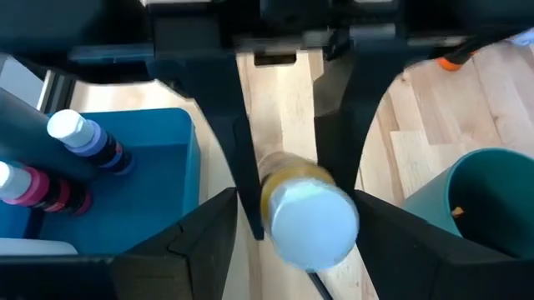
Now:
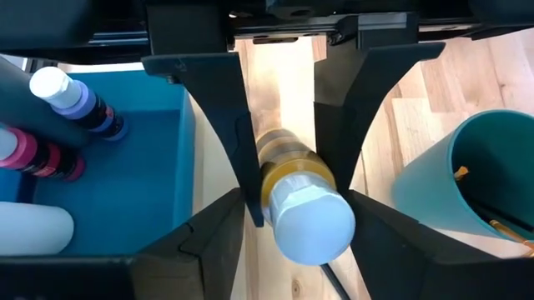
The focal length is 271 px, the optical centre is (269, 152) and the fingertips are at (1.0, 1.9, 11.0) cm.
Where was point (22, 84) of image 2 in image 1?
[38, 125]
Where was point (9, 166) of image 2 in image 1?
[22, 203]
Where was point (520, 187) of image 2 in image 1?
[519, 223]
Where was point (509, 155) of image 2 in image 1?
[505, 191]
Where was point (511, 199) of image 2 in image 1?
[512, 236]
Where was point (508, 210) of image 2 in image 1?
[510, 247]
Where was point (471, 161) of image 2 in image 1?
[467, 197]
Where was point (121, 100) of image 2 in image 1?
[130, 136]
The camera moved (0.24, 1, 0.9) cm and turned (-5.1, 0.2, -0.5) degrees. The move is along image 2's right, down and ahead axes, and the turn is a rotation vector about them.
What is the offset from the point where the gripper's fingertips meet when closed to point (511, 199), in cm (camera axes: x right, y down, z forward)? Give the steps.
In image 1: (512, 236)
Lens distortion: small, but there's too little parallax to triangulate reliably
Depth by eye: about 20.4 cm
Right of the camera: about 18.5 cm
Down from the camera: about 3.6 cm
From the fingertips = (right, down, depth) - fingertips = (18.5, 3.6, 20.4) - (1.0, 1.9, 11.0) = (17.5, 1.7, 9.4) cm
Between the fingers? no
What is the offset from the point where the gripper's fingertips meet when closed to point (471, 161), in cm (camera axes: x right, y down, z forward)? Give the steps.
In image 1: (467, 197)
Lens distortion: small, but there's too little parallax to triangulate reliably
Depth by eye: about 23.0 cm
Right of the camera: about 17.4 cm
Down from the camera: about 0.7 cm
From the fingertips = (right, down, depth) - fingertips = (17.4, 0.7, 23.0) - (1.0, 1.9, 11.0) = (16.4, -1.2, 12.0) cm
Between the fingers? no
